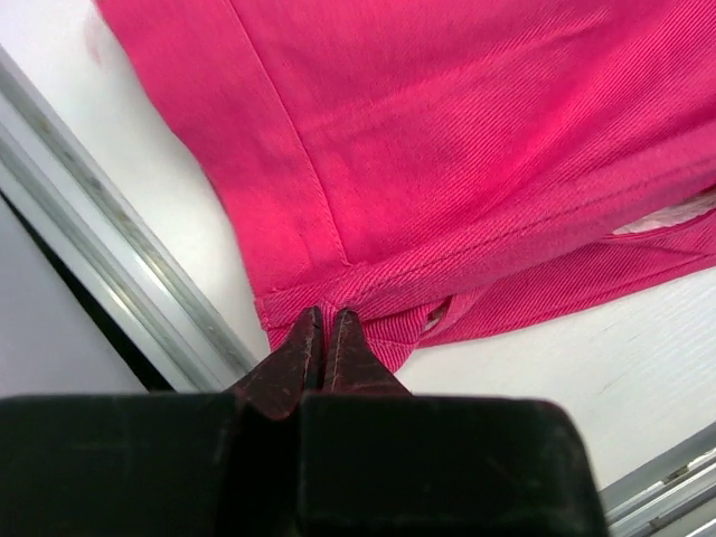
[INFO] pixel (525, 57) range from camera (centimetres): 16.4
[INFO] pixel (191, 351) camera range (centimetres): 20.9
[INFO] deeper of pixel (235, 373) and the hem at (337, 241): pixel (235, 373)
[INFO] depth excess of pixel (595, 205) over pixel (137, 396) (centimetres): 12.2
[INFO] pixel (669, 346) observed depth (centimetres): 20.8
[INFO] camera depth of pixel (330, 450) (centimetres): 3.2
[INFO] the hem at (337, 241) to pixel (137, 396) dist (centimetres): 14.2
